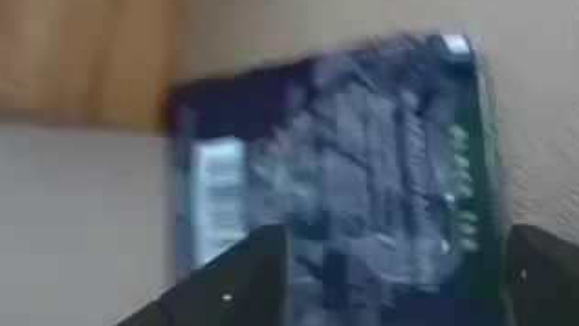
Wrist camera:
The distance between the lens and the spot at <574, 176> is 106 millimeters.
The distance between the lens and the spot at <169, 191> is 148 millimeters.
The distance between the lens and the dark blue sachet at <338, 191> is 119 millimeters.
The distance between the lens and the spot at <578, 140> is 106 millimeters.
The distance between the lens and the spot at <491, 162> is 107 millimeters.
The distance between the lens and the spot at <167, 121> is 144 millimeters.
